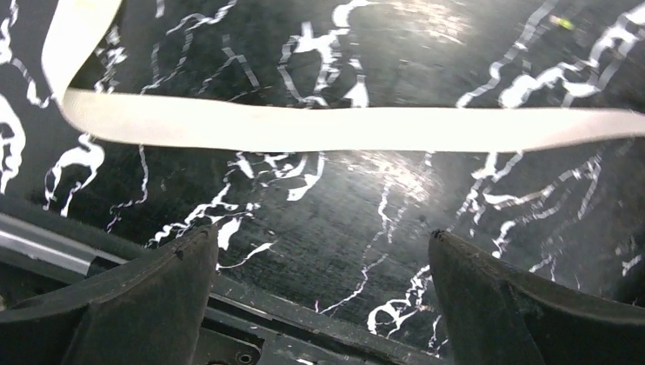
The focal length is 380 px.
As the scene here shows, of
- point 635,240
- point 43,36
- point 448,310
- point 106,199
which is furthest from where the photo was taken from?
point 635,240

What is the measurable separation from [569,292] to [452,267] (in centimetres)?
3.9

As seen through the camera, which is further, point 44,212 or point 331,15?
point 44,212

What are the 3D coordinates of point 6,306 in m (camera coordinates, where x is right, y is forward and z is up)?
(-0.206, 0.243, -0.081)

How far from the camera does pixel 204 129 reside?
0.203 meters

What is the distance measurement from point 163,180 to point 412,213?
5.83 inches

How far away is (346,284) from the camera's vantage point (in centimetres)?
25.1

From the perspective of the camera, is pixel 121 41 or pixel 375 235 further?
pixel 375 235

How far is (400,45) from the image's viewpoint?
191mm

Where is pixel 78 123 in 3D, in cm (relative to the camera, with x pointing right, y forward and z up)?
(-12.6, 19.5, 3.0)

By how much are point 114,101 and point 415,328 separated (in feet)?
0.791

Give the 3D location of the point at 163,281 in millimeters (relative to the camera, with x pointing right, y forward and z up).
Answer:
(-43, 101, -27)

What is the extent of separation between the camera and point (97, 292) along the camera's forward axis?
82 millimetres

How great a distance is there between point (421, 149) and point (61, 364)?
0.188 metres

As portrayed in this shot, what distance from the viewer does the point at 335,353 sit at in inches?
10.97

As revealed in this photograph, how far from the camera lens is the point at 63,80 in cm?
17.6

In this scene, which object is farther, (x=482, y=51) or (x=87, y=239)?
(x=87, y=239)

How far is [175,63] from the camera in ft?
0.623

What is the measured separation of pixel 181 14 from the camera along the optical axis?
181 millimetres

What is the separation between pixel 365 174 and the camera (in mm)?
218

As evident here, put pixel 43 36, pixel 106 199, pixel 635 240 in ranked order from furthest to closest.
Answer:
pixel 635 240 → pixel 106 199 → pixel 43 36

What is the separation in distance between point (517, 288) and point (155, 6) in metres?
0.189

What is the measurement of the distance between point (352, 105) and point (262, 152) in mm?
56
